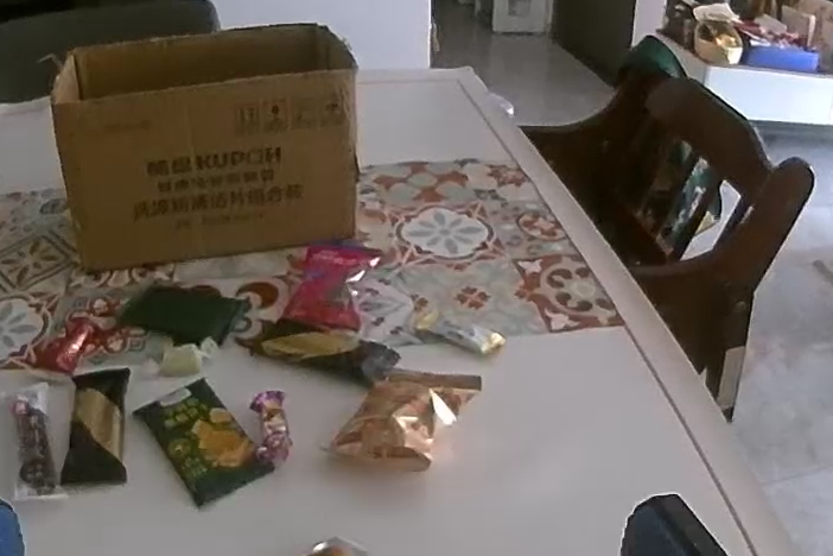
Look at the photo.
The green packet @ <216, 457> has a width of 4.6 centimetres.
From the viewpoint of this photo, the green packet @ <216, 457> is 40.5 centimetres away.
